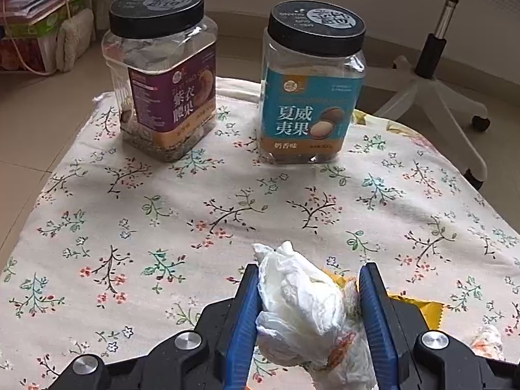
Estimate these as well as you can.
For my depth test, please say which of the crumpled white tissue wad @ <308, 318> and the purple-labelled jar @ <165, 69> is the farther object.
The purple-labelled jar, by depth.
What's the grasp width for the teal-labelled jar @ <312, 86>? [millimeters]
It measures about 93 mm.
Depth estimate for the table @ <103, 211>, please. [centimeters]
Roughly 30.0 cm.
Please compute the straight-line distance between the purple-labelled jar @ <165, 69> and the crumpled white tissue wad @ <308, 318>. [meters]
My estimate is 0.263 m.
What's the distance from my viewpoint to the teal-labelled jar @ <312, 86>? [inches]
It's roughly 12.2 in from the lens.
